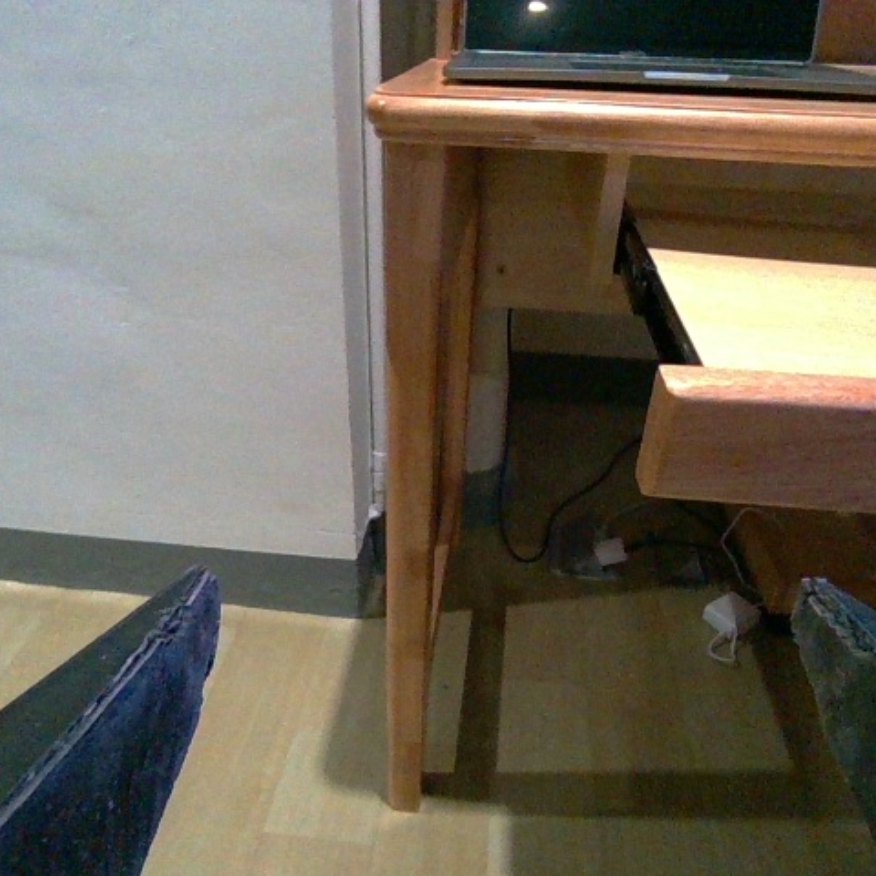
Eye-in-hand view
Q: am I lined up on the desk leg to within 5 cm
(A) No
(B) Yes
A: B
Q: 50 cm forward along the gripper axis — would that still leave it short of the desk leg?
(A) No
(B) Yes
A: A
